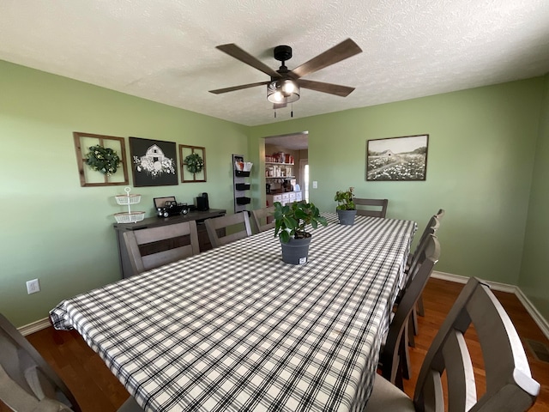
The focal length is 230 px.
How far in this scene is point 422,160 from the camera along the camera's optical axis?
2732 millimetres

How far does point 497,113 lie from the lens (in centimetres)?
234

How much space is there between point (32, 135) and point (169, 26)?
1547 millimetres

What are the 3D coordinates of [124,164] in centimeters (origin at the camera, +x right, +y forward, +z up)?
(-163, 248, 45)

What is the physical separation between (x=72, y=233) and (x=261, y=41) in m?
2.36

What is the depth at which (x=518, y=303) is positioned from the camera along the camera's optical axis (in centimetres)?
223

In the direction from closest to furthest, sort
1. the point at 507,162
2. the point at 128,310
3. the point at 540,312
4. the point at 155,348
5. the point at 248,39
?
1. the point at 155,348
2. the point at 128,310
3. the point at 248,39
4. the point at 540,312
5. the point at 507,162

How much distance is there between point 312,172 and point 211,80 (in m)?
1.97

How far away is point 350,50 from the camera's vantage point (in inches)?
48.0

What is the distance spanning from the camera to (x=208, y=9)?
1267 millimetres

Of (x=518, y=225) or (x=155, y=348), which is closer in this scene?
(x=155, y=348)

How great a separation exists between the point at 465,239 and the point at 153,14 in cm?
350

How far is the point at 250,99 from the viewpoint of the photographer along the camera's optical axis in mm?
2697

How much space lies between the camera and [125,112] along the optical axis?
246cm

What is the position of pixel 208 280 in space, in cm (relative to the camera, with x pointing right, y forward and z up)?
(-30, 104, -34)

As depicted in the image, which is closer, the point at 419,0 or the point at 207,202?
the point at 419,0

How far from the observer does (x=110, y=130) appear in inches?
92.5

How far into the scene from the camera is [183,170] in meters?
3.07

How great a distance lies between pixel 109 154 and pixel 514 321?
406cm

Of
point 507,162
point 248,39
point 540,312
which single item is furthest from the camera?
point 507,162

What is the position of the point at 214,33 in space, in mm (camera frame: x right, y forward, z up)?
(-388, 1465, 1110)

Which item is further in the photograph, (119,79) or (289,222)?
(119,79)

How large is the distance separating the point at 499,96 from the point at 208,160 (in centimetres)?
346
